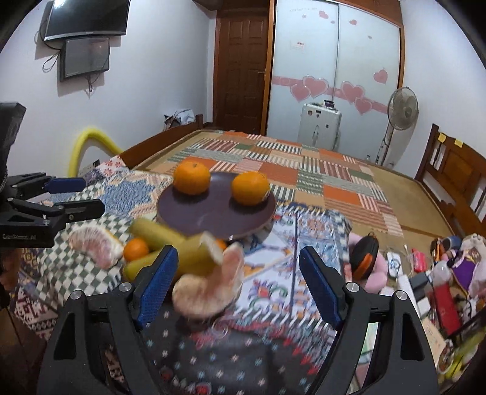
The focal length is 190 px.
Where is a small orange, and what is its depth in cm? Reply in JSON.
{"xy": [250, 187], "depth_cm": 28.9}
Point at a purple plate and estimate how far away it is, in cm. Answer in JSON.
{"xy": [213, 211], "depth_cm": 30.2}
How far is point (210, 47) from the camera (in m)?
2.099
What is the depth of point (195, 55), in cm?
190.0
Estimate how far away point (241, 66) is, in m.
2.180
